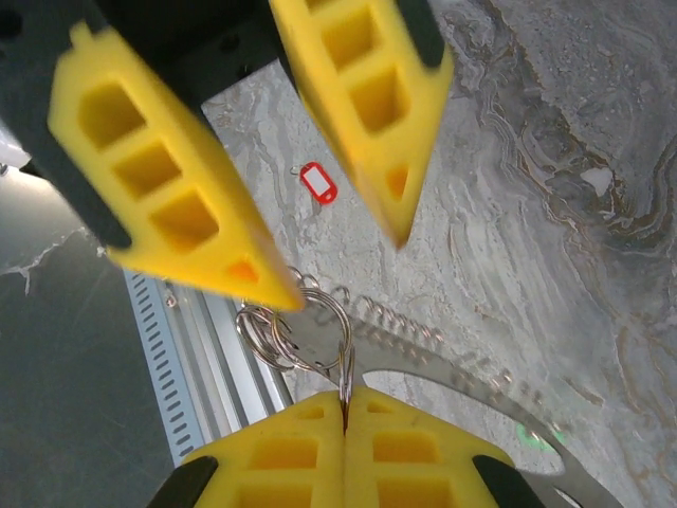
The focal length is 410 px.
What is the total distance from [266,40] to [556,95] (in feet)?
0.926

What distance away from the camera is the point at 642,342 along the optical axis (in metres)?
0.261

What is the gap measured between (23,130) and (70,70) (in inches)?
0.53

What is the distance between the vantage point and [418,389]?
1.015 ft

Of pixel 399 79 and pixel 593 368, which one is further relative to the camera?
pixel 593 368

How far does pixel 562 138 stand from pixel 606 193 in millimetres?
54

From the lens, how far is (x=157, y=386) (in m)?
0.411

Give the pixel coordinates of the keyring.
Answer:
[294, 330]

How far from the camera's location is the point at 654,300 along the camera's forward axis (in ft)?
0.866

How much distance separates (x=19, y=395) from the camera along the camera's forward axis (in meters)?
0.491

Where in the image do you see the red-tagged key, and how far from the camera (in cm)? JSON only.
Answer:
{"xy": [317, 181], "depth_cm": 38.8}

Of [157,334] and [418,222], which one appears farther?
[157,334]

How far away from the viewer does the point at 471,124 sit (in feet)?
1.128

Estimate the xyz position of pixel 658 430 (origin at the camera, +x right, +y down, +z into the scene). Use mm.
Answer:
(193, 106, 248)

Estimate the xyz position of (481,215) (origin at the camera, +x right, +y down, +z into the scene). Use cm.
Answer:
(11.1, -3.1, 32.2)

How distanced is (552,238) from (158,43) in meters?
0.281

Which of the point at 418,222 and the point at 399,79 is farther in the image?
the point at 418,222

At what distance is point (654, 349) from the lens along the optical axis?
10.15 inches

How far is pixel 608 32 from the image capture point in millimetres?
316
